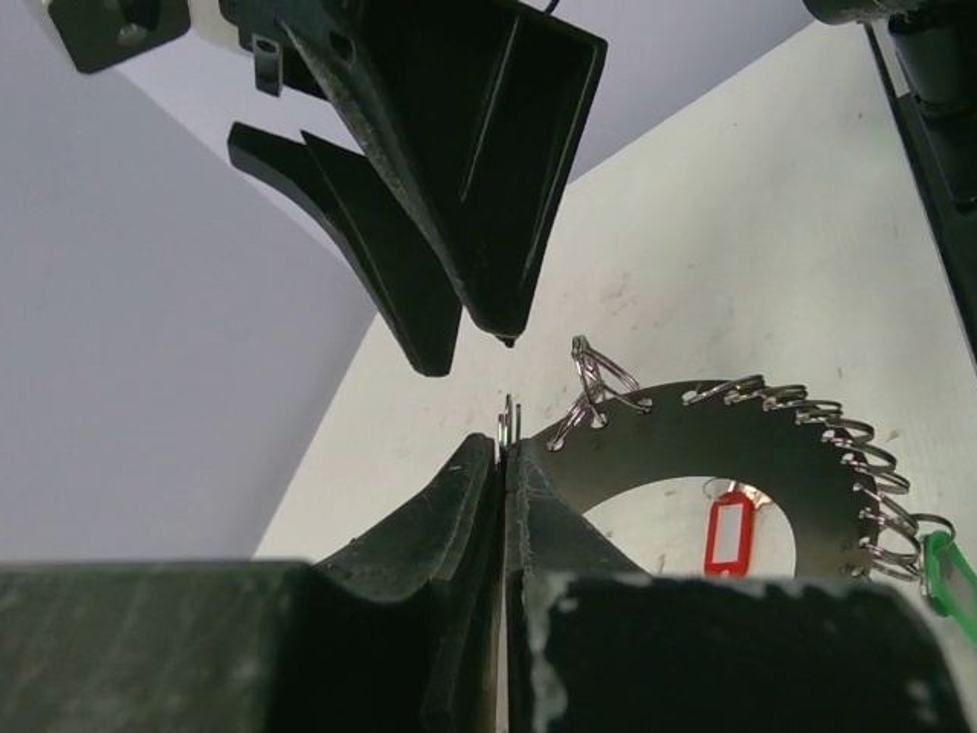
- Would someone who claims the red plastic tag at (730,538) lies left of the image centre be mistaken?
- Yes
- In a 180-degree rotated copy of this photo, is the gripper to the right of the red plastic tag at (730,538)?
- Yes
